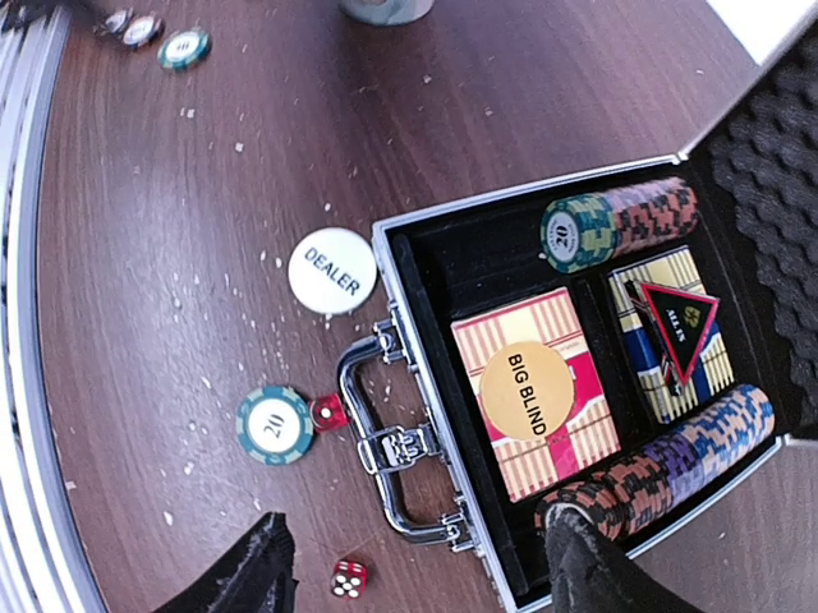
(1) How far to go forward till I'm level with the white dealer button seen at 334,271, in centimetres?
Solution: 15.1 centimetres.
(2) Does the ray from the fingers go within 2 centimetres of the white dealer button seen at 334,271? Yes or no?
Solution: No.
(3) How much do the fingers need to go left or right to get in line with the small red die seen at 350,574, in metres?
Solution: 0.033 metres to the left.
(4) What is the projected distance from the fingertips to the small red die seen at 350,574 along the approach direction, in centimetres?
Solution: 5.0 centimetres.
